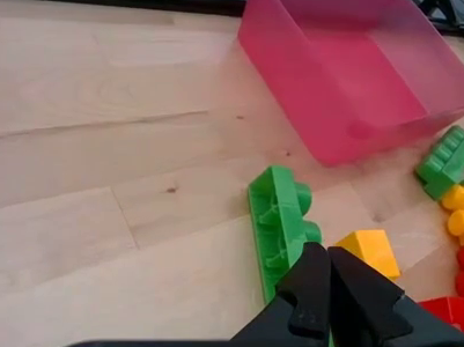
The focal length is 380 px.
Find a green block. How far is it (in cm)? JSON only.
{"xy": [440, 169], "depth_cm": 37.9}
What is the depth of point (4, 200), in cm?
19.8
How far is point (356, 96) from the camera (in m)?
0.423
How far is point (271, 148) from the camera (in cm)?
31.4
